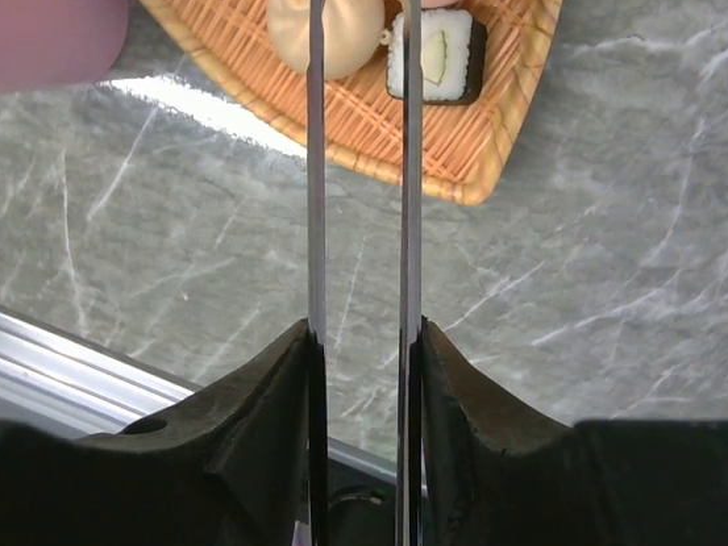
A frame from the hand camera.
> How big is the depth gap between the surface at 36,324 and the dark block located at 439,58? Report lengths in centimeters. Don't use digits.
eighteen centimetres
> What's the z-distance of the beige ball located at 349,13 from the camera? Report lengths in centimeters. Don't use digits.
twenty-three centimetres
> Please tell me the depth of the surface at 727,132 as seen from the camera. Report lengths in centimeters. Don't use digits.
twenty-six centimetres
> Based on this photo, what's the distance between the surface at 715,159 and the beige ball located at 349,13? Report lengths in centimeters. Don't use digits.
twenty centimetres
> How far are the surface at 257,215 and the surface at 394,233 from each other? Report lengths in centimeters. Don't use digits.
nine centimetres
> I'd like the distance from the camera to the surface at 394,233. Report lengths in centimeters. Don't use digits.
thirty-two centimetres
